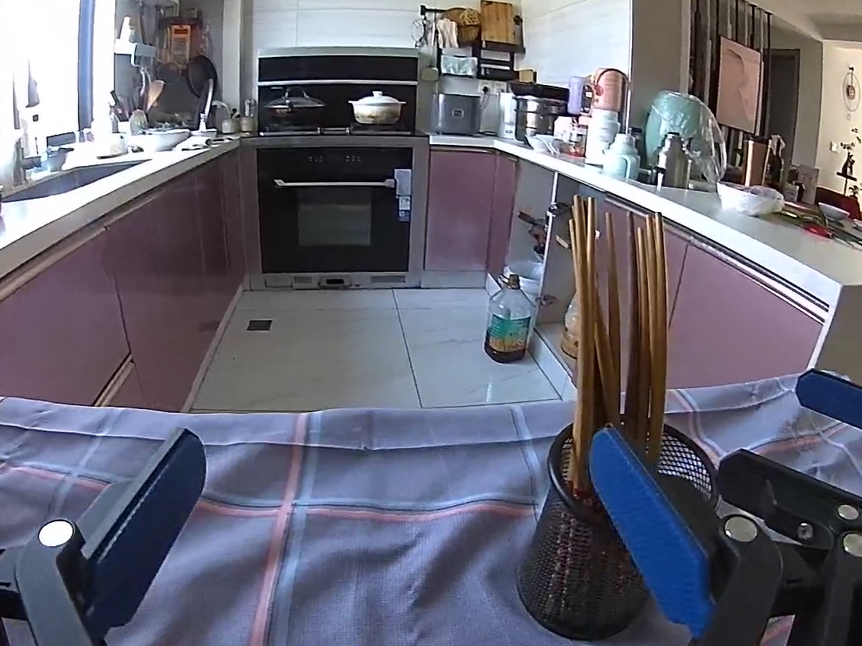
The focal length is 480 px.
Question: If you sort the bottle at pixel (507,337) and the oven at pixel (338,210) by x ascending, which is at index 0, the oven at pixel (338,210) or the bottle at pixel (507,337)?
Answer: The oven.

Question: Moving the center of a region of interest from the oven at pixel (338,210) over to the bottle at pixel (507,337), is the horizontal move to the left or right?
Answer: Right.

